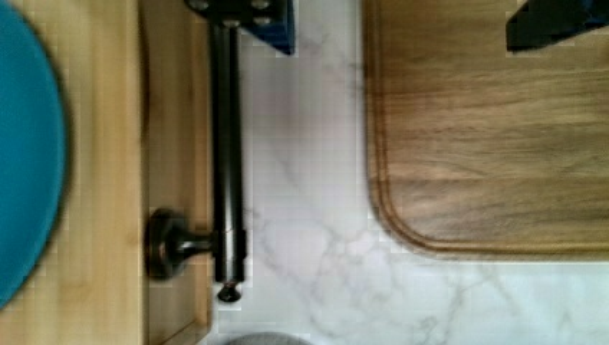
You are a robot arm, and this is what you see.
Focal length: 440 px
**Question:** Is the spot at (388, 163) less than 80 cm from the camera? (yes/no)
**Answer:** Yes.

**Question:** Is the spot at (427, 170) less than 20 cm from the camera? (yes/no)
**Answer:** No.

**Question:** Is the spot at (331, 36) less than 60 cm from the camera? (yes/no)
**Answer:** Yes.

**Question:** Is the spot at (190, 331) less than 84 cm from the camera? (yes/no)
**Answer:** Yes.

